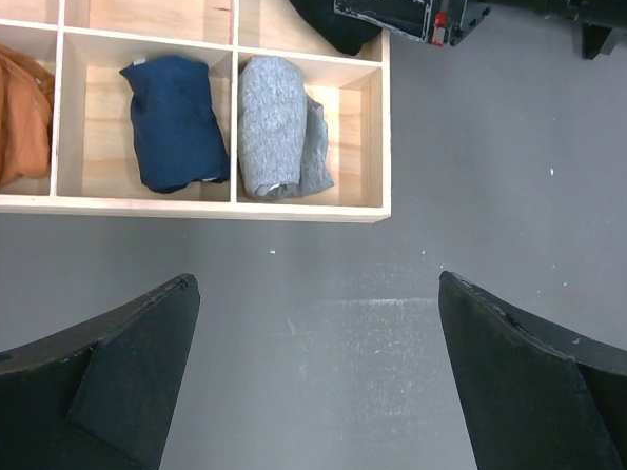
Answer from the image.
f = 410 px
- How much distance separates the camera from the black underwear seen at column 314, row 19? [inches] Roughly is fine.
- about 12 in
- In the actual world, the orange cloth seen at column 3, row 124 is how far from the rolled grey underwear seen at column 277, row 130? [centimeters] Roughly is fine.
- about 18 cm
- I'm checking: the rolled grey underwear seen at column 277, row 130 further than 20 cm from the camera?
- yes
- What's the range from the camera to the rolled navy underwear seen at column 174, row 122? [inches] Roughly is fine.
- about 11 in
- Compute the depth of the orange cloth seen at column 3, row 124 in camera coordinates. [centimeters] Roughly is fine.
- about 27 cm
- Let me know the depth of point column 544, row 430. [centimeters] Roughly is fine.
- about 8 cm
